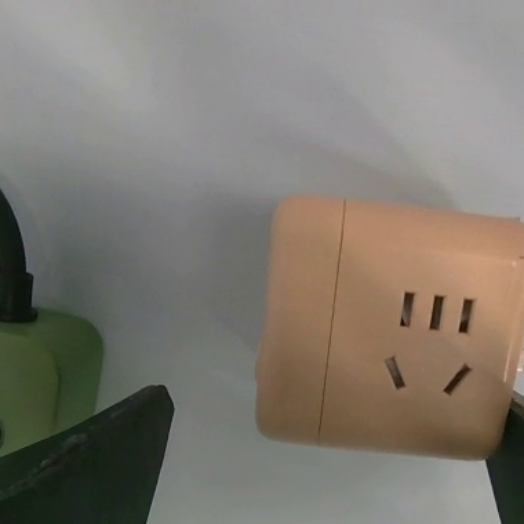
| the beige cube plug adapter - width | 6 centimetres |
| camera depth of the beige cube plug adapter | 12 centimetres |
